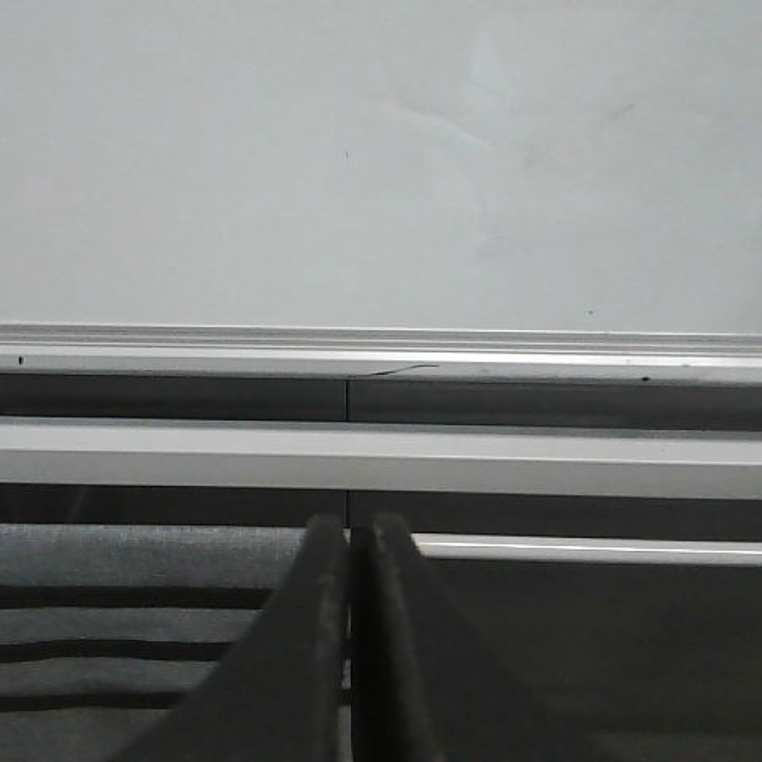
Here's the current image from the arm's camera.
The left/right displacement of the board located at x=245, y=157 relative to the tool tip is three centimetres to the left.
Seen from the hand camera, aiming at the board located at x=245, y=157 calls for a shift up.
The along-axis distance from the fingertips to the board located at x=245, y=157 works out to fifteen centimetres.
